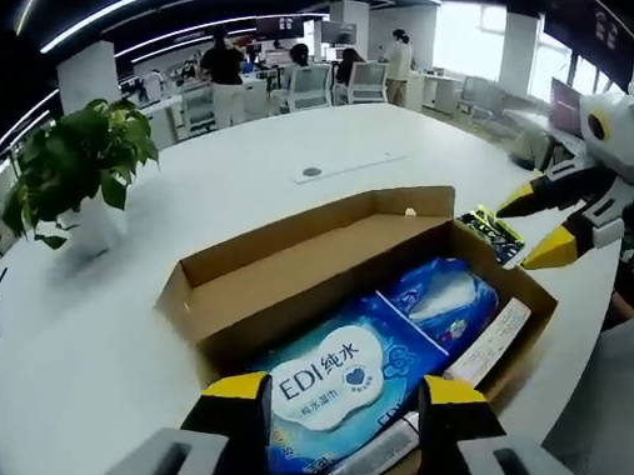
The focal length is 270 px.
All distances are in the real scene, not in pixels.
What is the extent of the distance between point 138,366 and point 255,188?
39.5 centimetres

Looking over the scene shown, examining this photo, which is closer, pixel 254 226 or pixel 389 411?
pixel 389 411

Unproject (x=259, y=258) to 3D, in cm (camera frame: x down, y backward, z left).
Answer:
(2.6, -33.8, 7.5)

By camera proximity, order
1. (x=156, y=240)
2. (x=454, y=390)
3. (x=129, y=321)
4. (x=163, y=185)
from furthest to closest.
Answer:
(x=163, y=185) > (x=156, y=240) > (x=129, y=321) > (x=454, y=390)

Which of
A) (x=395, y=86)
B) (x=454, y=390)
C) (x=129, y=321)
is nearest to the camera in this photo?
(x=454, y=390)

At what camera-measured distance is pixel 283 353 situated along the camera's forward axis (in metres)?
0.216

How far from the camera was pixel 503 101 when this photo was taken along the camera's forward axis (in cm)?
300.8

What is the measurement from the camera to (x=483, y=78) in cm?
320.0

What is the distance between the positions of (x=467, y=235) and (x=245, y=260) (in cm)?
26.8

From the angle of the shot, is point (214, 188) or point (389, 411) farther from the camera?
point (214, 188)

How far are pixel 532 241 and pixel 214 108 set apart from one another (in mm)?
2865

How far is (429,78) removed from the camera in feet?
11.441

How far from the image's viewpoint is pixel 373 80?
8.629 feet

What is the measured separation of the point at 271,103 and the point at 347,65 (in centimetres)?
96.1

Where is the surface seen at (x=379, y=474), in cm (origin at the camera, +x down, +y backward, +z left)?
(17.7, -13.4, -4.1)

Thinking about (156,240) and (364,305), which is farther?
(156,240)

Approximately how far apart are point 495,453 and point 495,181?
65.3 cm

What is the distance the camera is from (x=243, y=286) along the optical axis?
259 millimetres

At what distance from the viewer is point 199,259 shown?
0.306 metres

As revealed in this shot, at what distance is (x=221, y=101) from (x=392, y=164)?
8.058 feet

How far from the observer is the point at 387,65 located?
2.537 metres

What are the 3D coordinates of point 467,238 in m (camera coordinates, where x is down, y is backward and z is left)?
(-0.001, -0.256, -0.164)

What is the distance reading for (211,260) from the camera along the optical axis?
0.313 meters
